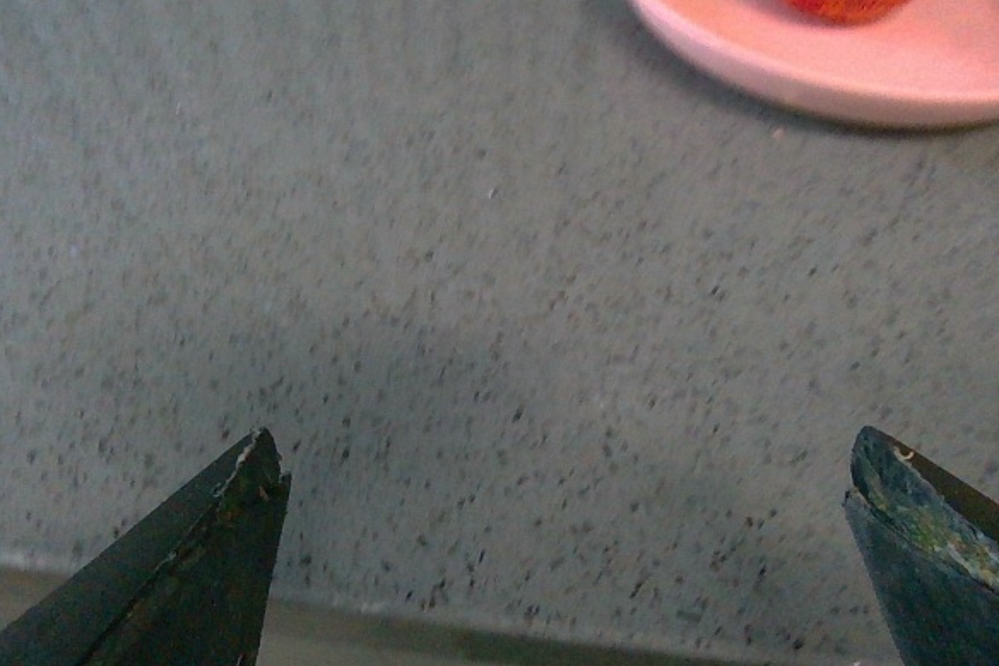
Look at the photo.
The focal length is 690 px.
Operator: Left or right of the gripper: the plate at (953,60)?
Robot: Right.
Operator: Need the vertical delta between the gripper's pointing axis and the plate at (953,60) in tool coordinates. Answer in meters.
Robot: 0.018m up.
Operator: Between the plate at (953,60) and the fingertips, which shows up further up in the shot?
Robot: The plate at (953,60).
